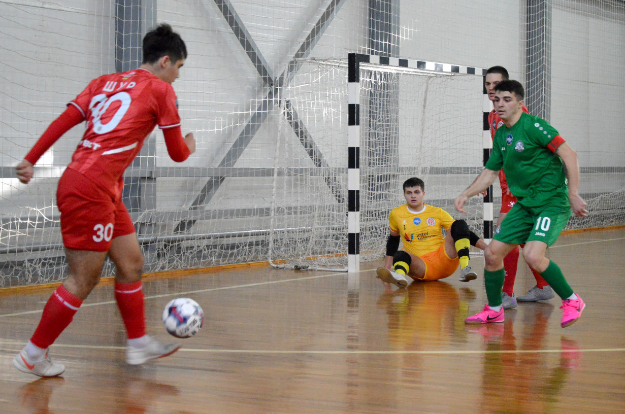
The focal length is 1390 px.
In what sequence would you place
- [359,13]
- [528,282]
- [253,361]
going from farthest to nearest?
[359,13] → [528,282] → [253,361]

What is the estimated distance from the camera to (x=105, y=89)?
566 centimetres

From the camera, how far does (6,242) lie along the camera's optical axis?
11401 millimetres

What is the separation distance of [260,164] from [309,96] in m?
1.05

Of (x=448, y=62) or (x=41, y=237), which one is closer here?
(x=41, y=237)

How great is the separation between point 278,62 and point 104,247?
35.0 ft

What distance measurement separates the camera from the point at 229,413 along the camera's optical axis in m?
4.81

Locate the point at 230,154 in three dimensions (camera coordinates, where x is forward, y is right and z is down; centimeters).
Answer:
(1487, -88, -56)

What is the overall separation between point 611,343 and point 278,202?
884 cm

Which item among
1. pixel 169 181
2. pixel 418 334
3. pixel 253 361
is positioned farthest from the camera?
pixel 169 181

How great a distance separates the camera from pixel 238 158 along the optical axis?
15114 mm

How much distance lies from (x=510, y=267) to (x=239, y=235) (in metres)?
5.59

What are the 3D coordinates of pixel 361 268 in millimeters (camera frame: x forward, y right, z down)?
(13229, 463, 586)

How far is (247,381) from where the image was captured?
563 centimetres

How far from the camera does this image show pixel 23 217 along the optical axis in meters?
11.7

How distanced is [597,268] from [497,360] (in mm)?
6728

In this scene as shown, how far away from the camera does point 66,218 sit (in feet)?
17.9

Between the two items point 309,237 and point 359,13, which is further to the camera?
point 359,13

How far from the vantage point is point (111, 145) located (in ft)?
18.1

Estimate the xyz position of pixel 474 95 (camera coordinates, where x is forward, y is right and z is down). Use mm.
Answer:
(21143, 2466, -1699)

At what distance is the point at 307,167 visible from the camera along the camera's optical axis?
15.0 m

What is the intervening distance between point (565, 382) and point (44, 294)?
5.52 metres
